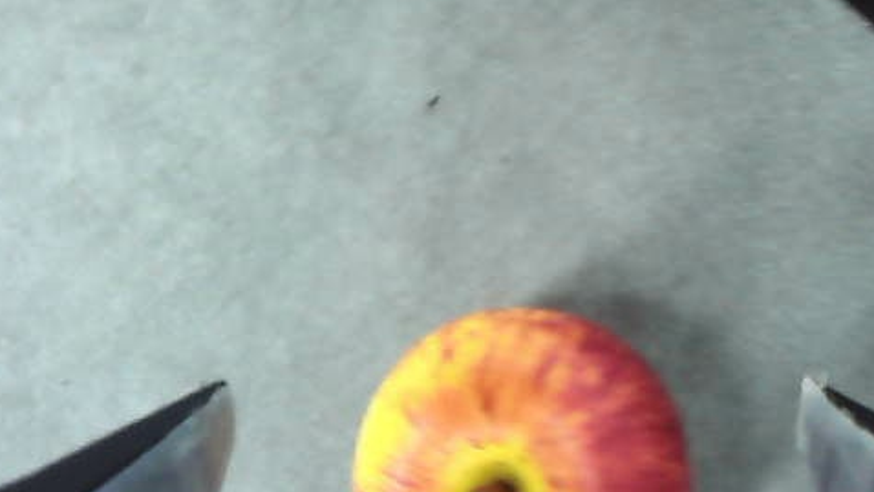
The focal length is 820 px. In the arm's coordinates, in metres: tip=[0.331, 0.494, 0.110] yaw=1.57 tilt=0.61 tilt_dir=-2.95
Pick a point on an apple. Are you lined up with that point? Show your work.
Apple: at (525, 474)
Spot straight below the gripper: (542, 408)
Offset right in the picture ~ -0.003 m
Offset up in the picture ~ -0.012 m
Picture right, in the arm's axes = (cos(yaw), sin(yaw)) = (cos(1.57), sin(1.57)) = (0.001, 1.000)
Picture up, in the arm's axes = (-sin(yaw), cos(yaw)) = (-1.000, 0.001)
Move = offset right * picture right + offset up * picture up = -0.003 * (0.001, 1.000) + (-0.012) * (-1.000, 0.001) = (0.012, -0.003) m
Goal = tip + move = (0.331, 0.494) + (0.012, -0.003) = (0.343, 0.491) m
Distance to move = sqrt(0.012**2 + (-0.003)**2) = 0.012 m
Lined up (within 0.02 m)? 0.012 < 0.02, so yes
